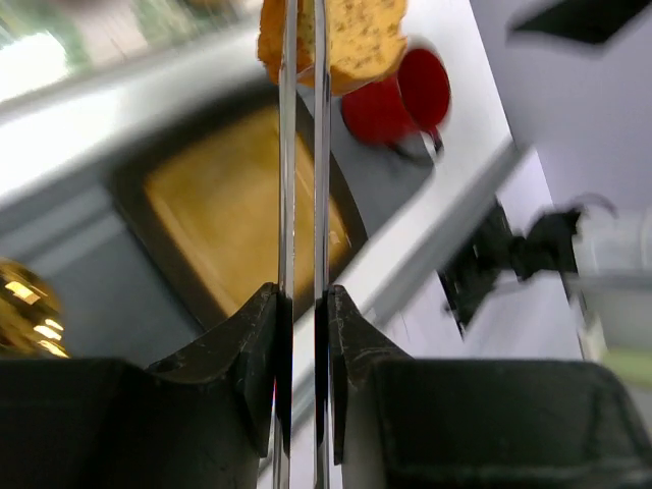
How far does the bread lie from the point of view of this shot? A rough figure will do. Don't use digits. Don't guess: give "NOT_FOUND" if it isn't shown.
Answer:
seven inches
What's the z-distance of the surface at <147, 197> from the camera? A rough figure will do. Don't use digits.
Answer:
eleven inches
